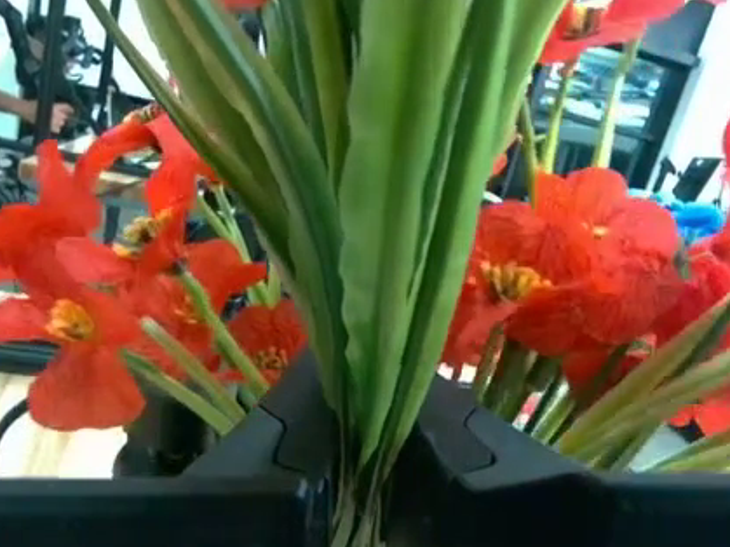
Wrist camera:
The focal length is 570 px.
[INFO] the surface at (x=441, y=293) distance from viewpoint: 8 cm.
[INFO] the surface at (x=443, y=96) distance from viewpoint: 7 cm.
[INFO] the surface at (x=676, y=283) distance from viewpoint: 10 cm.
